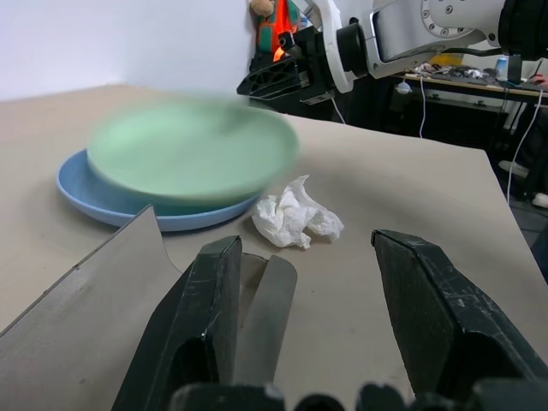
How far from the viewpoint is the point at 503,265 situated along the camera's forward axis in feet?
0.867

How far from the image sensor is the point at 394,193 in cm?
35.9

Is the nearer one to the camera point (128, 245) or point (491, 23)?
point (128, 245)

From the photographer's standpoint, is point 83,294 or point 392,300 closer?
point 392,300

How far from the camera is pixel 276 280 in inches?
7.76

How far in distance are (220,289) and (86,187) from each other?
10.97 inches

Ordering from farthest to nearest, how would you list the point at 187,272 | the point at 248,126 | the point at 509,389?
1. the point at 248,126
2. the point at 187,272
3. the point at 509,389

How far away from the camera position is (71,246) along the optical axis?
0.801ft

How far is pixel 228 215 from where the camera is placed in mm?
273

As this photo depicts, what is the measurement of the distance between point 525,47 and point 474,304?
0.289 metres

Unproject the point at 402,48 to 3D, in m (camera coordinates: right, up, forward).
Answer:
(0.104, 0.130, 0.273)

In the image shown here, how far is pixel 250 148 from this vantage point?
1.081ft

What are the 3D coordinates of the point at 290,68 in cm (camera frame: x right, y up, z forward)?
(1.4, 12.4, 30.1)

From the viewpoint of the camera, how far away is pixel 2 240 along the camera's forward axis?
24.4 cm

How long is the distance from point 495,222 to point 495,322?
318 millimetres

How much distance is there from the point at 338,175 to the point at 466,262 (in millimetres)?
162

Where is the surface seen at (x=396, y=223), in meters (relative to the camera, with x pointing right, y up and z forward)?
(0.110, -0.015, 0.307)

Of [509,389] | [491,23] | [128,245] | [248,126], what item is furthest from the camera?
[248,126]

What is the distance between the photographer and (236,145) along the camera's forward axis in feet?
1.104

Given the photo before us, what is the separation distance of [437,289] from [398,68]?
277 mm

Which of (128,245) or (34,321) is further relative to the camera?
(128,245)

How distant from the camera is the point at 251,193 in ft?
0.938

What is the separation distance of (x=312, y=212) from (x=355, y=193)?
9.6 centimetres
